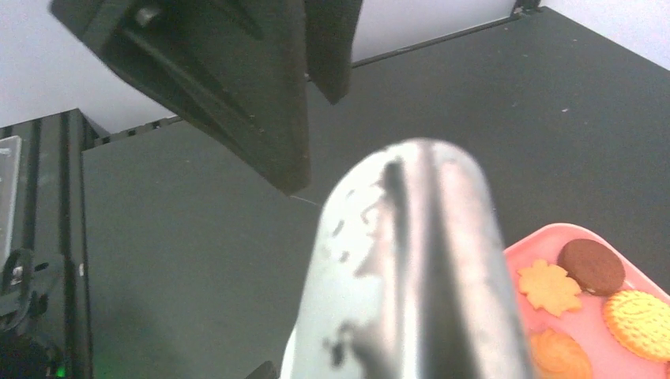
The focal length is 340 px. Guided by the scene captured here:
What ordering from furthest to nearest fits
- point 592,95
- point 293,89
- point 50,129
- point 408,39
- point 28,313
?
1. point 408,39
2. point 592,95
3. point 50,129
4. point 28,313
5. point 293,89

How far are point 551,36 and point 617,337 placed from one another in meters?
0.448

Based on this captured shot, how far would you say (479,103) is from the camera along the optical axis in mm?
411

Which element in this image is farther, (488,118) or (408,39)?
(408,39)

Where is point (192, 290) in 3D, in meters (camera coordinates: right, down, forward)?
(-0.111, 0.080, 0.272)

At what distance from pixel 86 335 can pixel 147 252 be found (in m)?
0.073

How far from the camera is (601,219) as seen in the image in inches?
12.07

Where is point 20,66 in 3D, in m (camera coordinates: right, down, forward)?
(-0.333, -0.133, 0.364)

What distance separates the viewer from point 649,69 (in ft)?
1.483

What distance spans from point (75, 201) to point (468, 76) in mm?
473

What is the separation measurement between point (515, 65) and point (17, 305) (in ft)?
1.910

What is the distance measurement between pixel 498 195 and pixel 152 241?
12.67 inches

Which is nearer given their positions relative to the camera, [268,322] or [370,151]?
[268,322]

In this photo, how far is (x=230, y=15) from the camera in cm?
8.4

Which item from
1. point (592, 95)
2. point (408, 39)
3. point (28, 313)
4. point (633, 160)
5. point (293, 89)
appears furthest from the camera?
point (408, 39)

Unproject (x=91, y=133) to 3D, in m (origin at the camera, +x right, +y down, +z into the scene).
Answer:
(-0.297, -0.071, 0.420)

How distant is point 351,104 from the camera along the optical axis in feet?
1.357

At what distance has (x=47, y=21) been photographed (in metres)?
0.347

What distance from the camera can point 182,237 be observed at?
0.303m

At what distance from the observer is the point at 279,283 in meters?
0.275

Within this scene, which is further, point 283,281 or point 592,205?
point 592,205

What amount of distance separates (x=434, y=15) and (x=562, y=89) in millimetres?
216

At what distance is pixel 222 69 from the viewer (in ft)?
0.306
